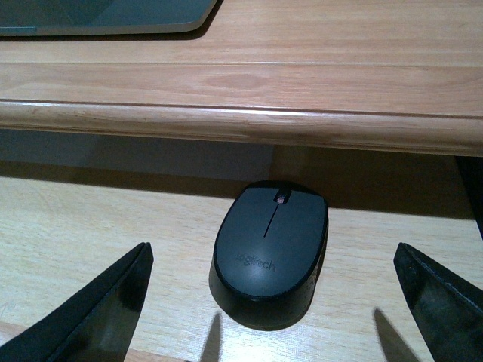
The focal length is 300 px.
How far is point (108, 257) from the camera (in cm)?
20.0
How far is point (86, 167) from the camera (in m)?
0.255
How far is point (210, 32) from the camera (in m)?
0.214
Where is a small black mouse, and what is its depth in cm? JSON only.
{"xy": [272, 253], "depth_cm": 15.8}
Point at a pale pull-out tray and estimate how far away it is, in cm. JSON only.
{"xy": [90, 241], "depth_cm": 21.0}
